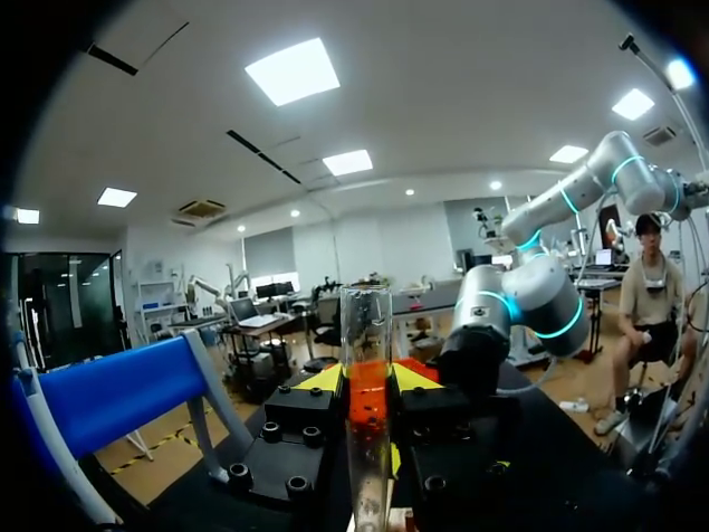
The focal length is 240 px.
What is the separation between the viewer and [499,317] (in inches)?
11.15

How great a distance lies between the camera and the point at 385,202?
4875 mm

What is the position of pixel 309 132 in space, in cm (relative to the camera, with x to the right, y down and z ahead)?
(-49.0, -143.3, 222.8)

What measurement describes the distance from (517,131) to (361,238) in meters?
3.859

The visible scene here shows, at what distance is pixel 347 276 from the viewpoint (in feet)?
17.443

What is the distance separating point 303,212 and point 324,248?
1037 millimetres

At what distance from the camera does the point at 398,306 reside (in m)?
1.986

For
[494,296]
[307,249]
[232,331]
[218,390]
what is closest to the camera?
[218,390]

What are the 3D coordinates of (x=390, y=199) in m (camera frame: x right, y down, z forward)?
(0.716, -1.356, 4.665)

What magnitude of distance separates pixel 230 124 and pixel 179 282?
11.912ft

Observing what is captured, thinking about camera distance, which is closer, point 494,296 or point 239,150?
point 494,296

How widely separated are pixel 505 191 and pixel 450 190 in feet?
4.826

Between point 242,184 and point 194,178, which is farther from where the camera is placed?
point 242,184

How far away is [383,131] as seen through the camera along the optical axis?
2.370 meters

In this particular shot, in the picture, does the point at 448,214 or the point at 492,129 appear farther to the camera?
the point at 448,214

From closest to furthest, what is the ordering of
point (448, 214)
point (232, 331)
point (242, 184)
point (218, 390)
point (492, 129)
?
point (218, 390), point (232, 331), point (492, 129), point (242, 184), point (448, 214)

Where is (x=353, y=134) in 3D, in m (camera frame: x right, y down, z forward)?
(-0.027, -1.483, 2.388)

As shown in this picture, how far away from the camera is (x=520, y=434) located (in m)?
0.256

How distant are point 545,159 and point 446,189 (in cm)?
210.4

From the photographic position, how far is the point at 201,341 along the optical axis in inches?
9.10

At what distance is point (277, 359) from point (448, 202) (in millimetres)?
4683

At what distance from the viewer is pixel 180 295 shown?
386.1 centimetres

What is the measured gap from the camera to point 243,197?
3.582 metres
